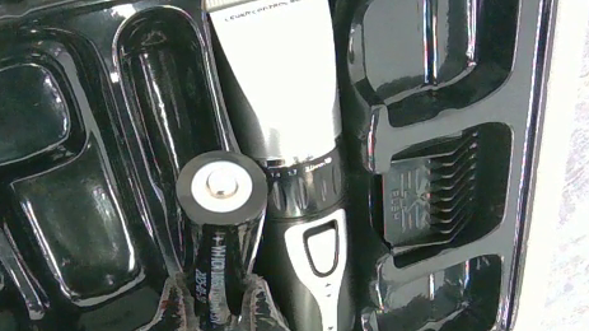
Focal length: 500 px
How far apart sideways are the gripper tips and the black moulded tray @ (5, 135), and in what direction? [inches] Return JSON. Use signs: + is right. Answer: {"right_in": -2.9}
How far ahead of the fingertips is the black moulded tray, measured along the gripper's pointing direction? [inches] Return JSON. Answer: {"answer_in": 1.9}
